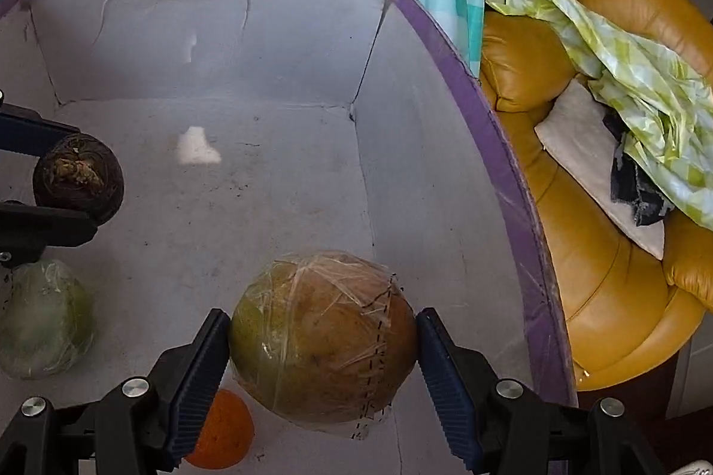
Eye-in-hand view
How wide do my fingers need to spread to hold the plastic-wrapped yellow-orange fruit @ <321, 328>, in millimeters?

Best guess: 57 millimeters.

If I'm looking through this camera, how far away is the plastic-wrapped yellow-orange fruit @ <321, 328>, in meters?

Estimated at 0.099 meters.

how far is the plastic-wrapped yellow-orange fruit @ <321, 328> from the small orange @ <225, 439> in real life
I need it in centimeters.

My estimate is 7.4 centimeters.

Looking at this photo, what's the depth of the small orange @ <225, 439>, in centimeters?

About 12.6 centimeters.

